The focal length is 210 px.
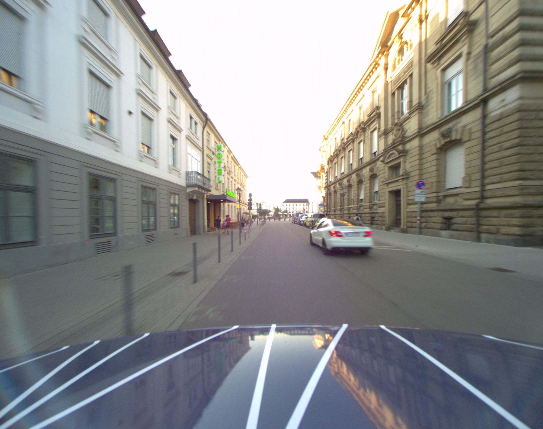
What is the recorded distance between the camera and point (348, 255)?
6329 millimetres

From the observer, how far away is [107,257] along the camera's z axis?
342 inches

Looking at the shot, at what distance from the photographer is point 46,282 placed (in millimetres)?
5592

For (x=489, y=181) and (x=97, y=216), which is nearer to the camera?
(x=97, y=216)

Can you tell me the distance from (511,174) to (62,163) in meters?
17.6

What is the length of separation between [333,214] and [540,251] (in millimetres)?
29243

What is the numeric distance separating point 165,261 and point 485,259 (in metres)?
11.9

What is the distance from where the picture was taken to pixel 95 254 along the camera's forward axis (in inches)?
320

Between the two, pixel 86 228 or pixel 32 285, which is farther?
pixel 86 228

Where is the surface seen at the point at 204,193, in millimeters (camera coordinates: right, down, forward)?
(-5968, -1824, 18850)

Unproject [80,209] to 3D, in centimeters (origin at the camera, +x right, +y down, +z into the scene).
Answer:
(-669, -16, 750)

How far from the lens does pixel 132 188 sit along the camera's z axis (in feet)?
33.7

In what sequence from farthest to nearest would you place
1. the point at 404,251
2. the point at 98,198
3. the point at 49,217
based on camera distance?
the point at 404,251 > the point at 98,198 > the point at 49,217

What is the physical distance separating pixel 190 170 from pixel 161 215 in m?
5.83

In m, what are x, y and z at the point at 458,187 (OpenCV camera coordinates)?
(11.34, -1.64, 12.71)

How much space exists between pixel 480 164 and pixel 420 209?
15.4ft

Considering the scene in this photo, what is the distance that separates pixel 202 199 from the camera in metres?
20.1

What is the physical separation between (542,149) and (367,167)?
50.4 feet

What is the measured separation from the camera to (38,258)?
6.10 meters

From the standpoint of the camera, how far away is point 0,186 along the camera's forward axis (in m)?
6.18

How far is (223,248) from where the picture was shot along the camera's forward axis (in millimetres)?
11418

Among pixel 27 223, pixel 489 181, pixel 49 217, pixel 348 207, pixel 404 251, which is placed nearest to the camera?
pixel 27 223

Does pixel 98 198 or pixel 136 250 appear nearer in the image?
pixel 98 198
